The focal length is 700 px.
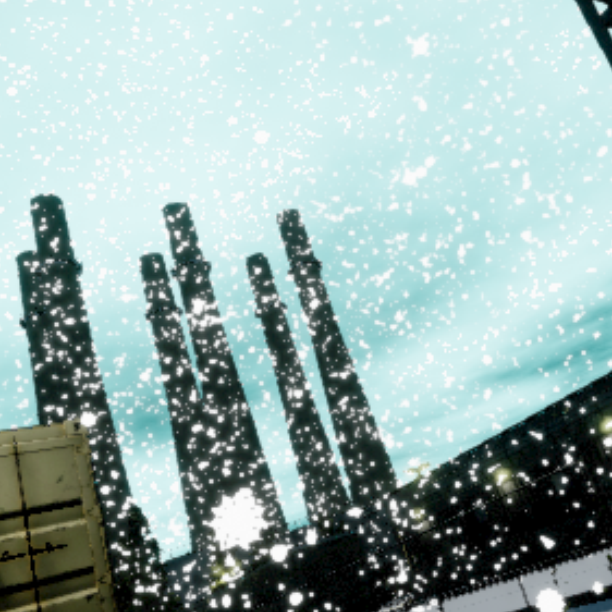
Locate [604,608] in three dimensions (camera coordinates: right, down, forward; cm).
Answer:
(648, 657, 1404)

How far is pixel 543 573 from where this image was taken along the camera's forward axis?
31382 mm

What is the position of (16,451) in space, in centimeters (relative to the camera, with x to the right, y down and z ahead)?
(-290, 153, 762)

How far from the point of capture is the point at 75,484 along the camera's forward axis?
25.4ft

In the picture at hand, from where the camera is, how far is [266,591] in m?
25.6

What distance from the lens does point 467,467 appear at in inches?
1774

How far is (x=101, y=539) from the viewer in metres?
7.56

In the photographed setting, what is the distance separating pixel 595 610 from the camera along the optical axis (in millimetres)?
14211

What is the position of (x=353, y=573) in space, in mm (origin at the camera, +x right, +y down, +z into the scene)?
(1811, 9401, 23920)

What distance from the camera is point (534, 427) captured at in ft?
130

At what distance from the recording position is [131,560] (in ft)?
269

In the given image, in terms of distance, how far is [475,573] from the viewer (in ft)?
146
